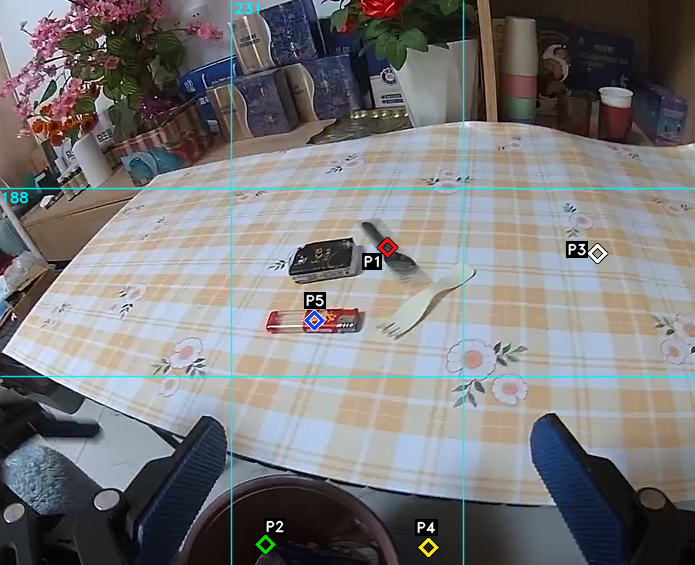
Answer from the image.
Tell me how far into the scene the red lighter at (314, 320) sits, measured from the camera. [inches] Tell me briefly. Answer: The depth is 13.2 in.
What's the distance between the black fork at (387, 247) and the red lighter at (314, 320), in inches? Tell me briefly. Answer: Close to 4.7 in.
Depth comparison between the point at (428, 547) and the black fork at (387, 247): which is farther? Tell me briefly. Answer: Probably the point at (428, 547).
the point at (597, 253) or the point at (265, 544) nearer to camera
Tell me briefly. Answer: The point at (597, 253) is the nearer one.
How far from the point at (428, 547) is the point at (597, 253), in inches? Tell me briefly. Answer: That's roughly 22.4 in.
